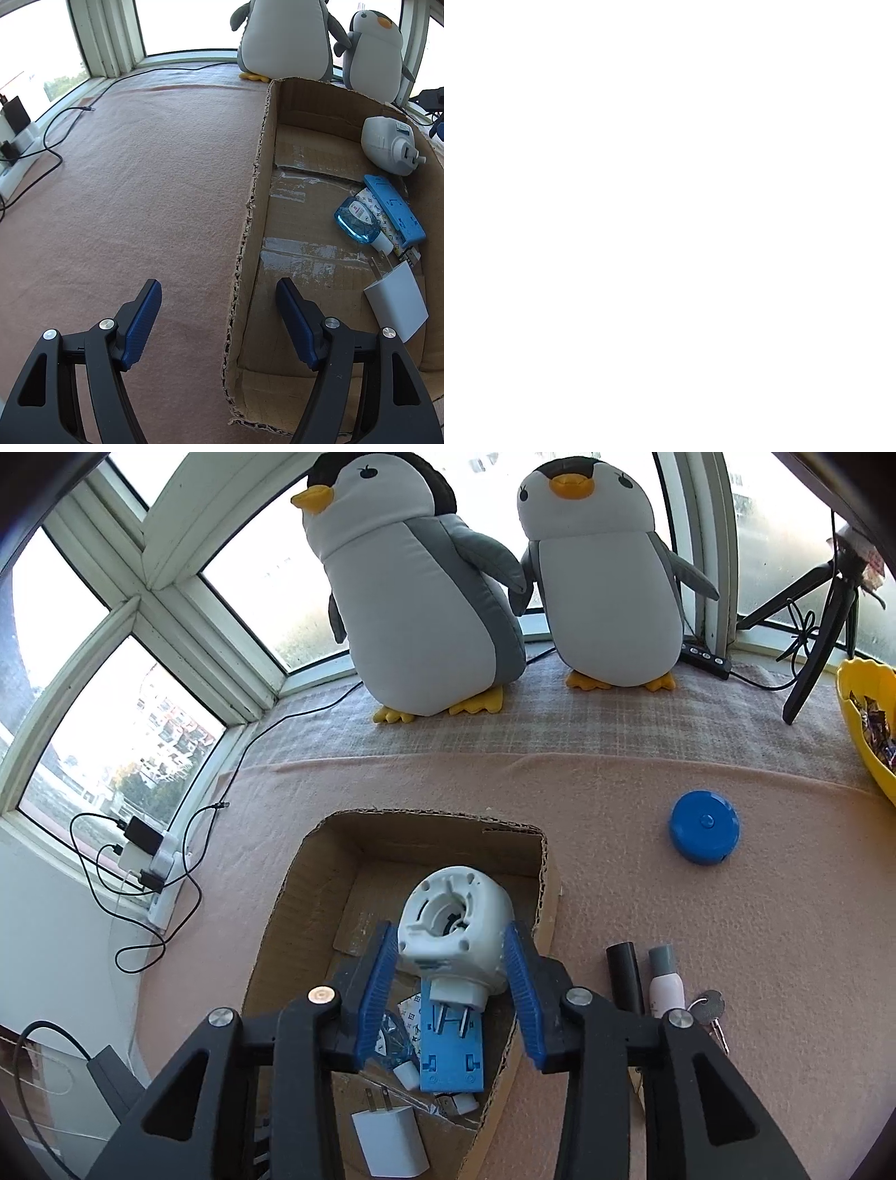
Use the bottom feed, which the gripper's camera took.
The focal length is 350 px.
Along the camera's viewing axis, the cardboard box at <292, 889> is 0.221 m out.
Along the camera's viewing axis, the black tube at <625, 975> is 0.157 m out.
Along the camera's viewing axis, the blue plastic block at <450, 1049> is 0.168 m out.
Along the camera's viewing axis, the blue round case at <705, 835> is 0.171 m out.
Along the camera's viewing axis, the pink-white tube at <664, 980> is 0.145 m out.
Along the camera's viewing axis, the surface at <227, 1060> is 0.049 m out.
